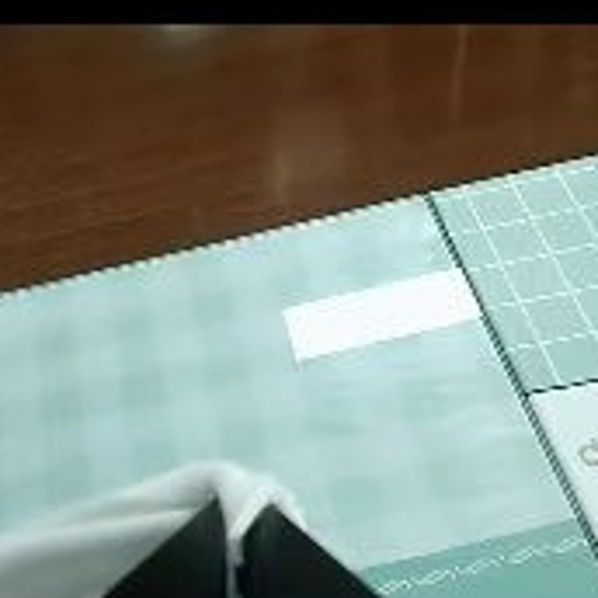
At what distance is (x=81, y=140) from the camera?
0.954 metres

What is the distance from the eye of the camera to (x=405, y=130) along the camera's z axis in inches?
36.96

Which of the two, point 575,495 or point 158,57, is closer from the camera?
point 575,495

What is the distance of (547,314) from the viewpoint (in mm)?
770

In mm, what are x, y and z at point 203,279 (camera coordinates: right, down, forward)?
(-97, -20, 810)

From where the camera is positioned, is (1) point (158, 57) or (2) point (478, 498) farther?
(1) point (158, 57)

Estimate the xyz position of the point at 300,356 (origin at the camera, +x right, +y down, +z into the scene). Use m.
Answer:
(0.002, 0.054, 0.749)

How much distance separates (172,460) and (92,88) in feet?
1.798

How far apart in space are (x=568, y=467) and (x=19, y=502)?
1.522ft

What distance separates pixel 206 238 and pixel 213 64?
29.9 cm

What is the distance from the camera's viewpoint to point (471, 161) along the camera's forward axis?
2.960 feet

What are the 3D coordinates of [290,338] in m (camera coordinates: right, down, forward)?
(-0.008, 0.038, 0.760)

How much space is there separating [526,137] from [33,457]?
24.69 inches

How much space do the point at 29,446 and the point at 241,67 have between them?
56.5 centimetres

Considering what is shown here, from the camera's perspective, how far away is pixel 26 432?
0.703 metres

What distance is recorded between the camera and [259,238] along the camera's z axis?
84.1 centimetres

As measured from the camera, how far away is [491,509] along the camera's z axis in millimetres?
646

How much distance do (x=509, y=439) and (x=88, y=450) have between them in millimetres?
365

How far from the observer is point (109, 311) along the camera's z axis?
79.0 cm

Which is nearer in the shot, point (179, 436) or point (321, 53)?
point (179, 436)

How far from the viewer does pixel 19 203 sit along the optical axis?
2.931ft
